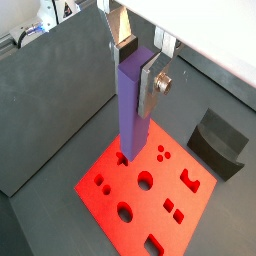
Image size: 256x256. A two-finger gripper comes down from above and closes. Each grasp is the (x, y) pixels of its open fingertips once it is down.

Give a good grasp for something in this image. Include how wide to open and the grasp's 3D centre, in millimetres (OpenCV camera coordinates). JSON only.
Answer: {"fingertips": [[214, 145], [215, 175]], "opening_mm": 65, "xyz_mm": [229, 58, 394]}

